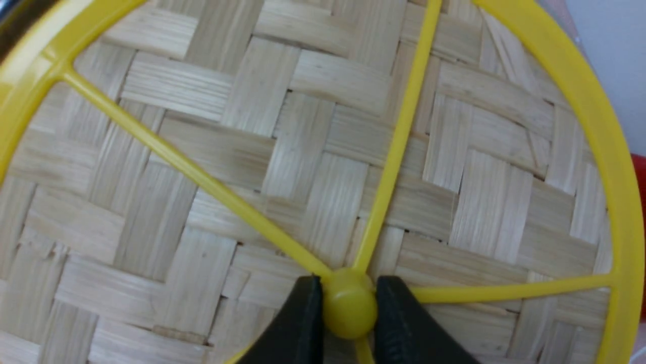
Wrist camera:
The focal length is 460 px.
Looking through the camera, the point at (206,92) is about 0.125 metres away.
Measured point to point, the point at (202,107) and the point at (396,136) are 0.054 metres apart.
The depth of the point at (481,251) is 0.130 metres.
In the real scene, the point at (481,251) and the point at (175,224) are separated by 0.084 metres, point to point.
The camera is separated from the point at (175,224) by 0.120 metres.
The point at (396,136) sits 0.129 metres from the camera.
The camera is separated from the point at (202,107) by 0.124 metres.
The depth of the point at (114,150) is 0.119 metres.
